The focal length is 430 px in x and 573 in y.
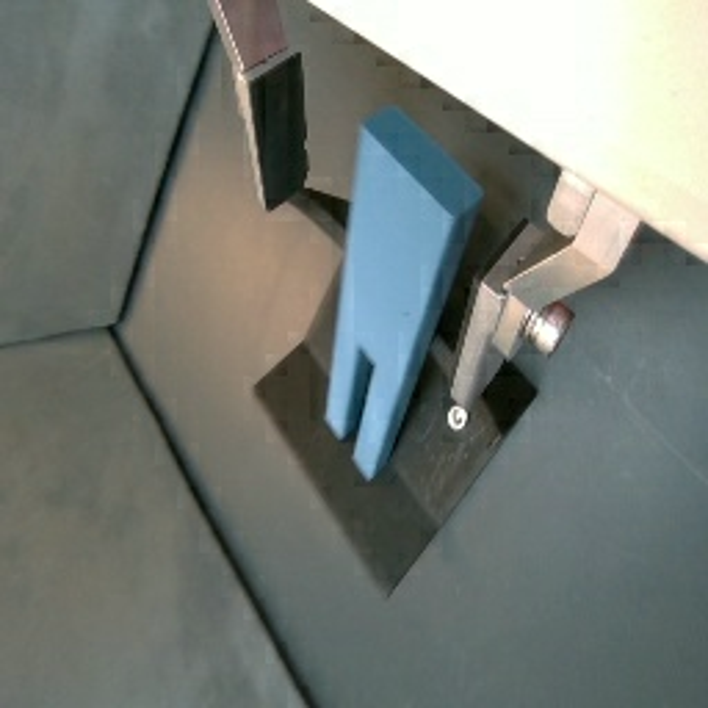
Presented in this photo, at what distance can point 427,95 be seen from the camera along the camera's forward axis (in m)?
0.231

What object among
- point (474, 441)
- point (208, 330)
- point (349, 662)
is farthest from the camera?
point (208, 330)

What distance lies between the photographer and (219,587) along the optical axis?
325 mm

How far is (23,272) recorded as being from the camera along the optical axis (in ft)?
1.224

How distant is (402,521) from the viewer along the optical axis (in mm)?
238

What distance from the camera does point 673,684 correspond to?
190mm

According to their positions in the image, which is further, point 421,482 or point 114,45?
point 114,45

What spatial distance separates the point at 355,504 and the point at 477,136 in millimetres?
160

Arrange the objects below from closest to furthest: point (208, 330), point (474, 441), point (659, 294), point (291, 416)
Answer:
point (659, 294), point (474, 441), point (291, 416), point (208, 330)

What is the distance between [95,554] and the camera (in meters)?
0.335

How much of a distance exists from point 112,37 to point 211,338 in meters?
0.175

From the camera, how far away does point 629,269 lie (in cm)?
18.8

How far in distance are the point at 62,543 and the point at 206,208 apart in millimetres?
229

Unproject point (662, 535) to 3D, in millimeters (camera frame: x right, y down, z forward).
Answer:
(140, 60, 188)

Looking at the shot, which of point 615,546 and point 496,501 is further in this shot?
point 496,501

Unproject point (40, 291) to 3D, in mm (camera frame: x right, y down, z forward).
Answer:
(-273, -42, 382)

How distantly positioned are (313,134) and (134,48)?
0.150 m

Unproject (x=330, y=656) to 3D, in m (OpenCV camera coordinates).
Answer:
(-0.011, 0.156, 0.295)

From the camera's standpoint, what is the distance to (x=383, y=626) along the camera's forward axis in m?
0.271

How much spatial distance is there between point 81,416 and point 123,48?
22.9 cm

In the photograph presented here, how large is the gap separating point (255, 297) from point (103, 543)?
0.633ft

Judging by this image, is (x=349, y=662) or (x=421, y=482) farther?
(x=349, y=662)

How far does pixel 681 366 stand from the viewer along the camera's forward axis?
0.593 ft
